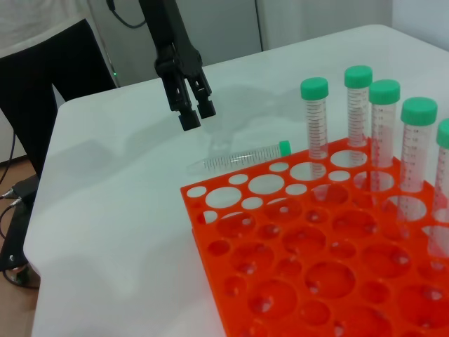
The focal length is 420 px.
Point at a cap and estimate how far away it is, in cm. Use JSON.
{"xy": [384, 90], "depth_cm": 31.3}
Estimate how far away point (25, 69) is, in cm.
124.4
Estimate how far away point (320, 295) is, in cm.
28.0
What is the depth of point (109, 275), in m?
0.39
